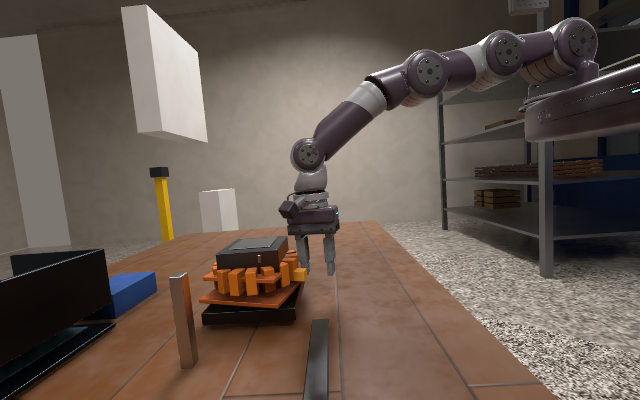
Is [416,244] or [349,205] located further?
[349,205]

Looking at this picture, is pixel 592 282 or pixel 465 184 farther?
pixel 465 184

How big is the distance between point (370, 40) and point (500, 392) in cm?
612.2

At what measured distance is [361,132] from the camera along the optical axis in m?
5.511

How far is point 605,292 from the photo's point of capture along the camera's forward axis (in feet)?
6.986

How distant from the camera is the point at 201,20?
213.64 inches

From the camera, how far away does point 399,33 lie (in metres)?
5.315

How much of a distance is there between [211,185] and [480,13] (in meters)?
6.344

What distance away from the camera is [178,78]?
1670mm

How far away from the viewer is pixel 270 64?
5455 mm

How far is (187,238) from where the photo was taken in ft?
4.281

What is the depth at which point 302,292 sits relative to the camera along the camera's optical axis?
58.5 centimetres

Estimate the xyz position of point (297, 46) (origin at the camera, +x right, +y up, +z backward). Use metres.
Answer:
(-0.450, 3.067, -5.405)

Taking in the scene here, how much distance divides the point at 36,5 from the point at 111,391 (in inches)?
299.77

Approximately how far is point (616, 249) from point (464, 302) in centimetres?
239.4

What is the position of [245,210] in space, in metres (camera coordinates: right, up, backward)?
(-1.581, -0.223, -5.741)

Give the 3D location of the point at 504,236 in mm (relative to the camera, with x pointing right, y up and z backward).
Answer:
(2697, -534, -3954)

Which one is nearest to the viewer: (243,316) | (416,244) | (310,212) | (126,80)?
(243,316)

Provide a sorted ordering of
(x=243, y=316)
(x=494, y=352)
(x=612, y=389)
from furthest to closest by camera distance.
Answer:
(x=612, y=389), (x=243, y=316), (x=494, y=352)

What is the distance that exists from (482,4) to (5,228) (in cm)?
1087.0

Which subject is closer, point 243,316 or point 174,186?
point 243,316

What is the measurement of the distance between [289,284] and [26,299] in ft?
1.166

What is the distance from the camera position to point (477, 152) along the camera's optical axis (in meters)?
5.464
